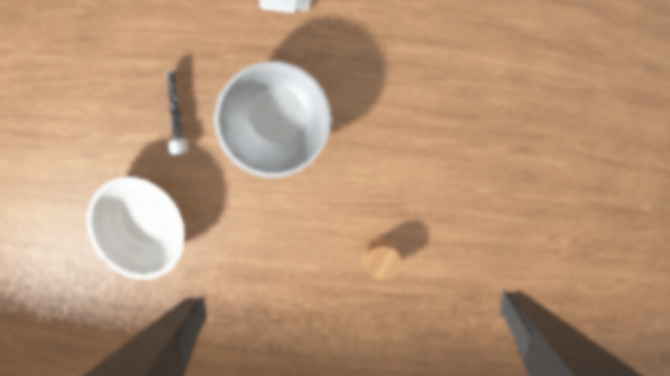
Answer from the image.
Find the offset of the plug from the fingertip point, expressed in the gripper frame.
5.9 cm left, 12.1 cm up and 30.2 cm forward.
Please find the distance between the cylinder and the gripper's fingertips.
31.2 cm.
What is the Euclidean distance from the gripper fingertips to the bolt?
33.7 cm.
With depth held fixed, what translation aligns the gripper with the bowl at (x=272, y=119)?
7.2 cm left and 1.2 cm up.
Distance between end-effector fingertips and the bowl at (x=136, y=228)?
38.7 cm.
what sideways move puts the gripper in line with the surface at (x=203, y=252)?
15.3 cm left.
